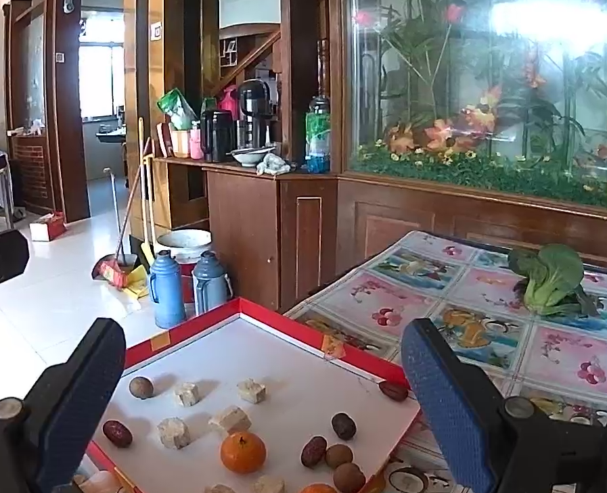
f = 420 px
camera to the spot at pixel column 204, row 278 longer than camera to the spot at pixel column 271, row 12? (yes/no)
Answer: No.
the depth at the red-rimmed tray at pixel column 160, row 348 (centimeters)? Number only.
Answer: 42
The green leafy vegetable at pixel column 549, row 280 — depth (centimeters)? Number only.
Answer: 52
Camera-to-spot at pixel column 141, row 238 range (centimeters)? Number only.
Answer: 232
